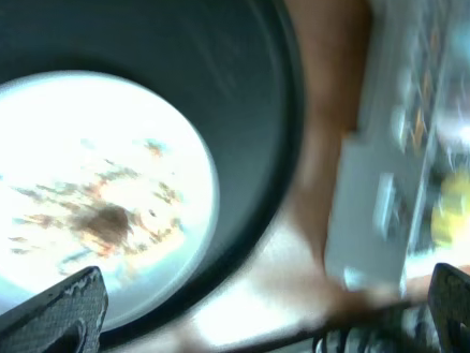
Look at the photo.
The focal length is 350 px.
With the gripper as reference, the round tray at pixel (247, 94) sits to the left.
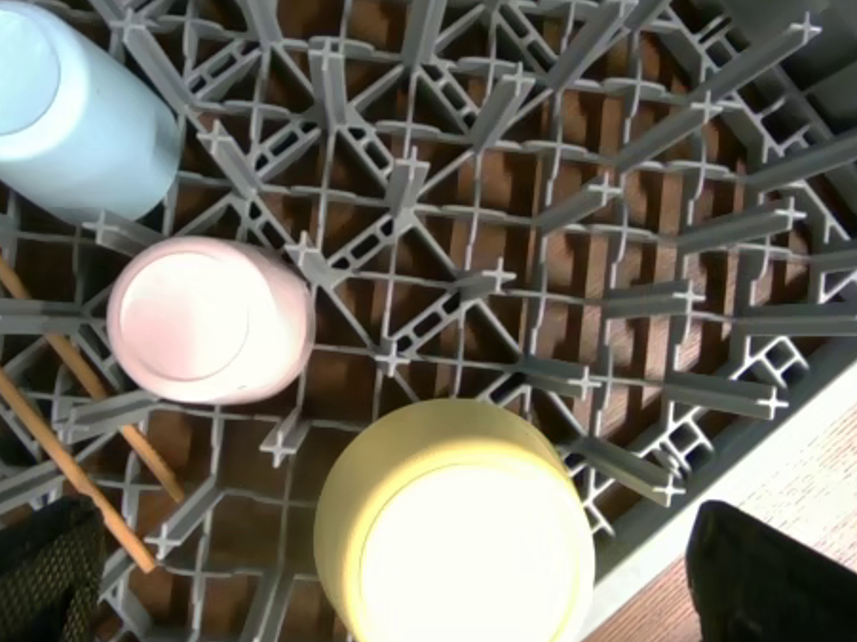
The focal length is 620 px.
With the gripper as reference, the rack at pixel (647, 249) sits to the right.
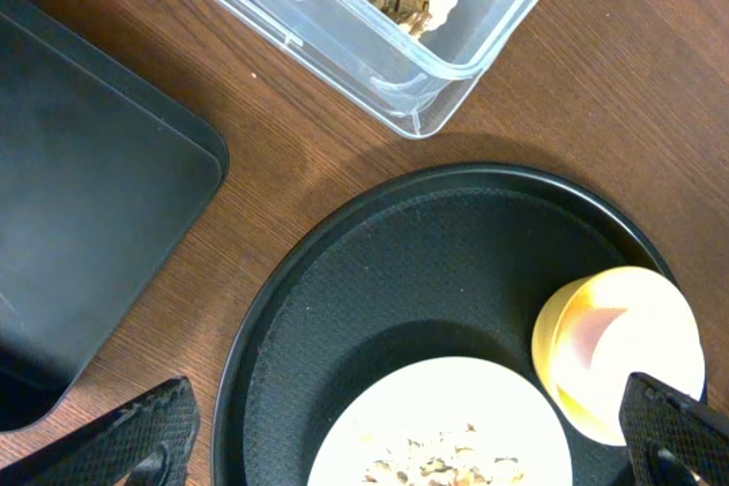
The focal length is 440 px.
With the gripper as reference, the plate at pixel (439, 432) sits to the right.
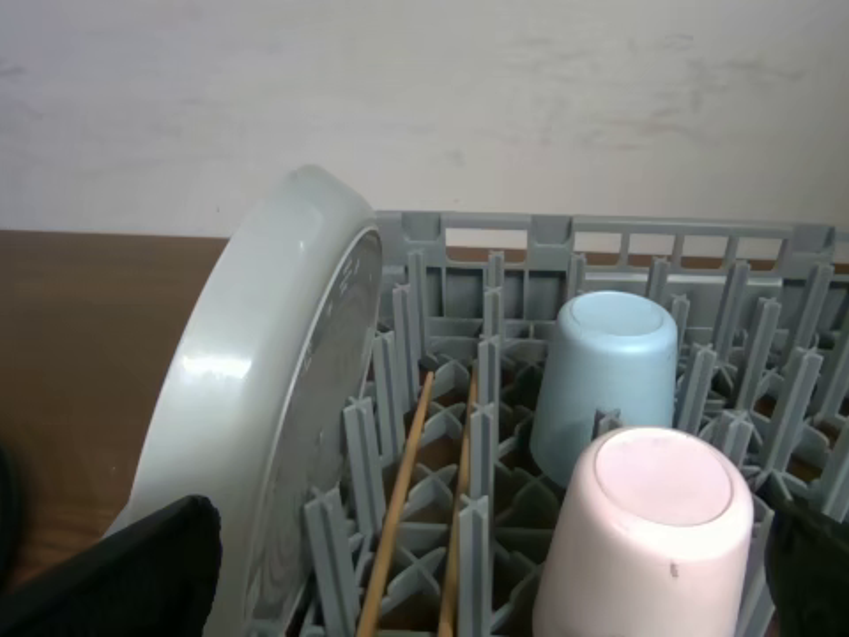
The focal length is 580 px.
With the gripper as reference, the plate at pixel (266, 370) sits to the left.
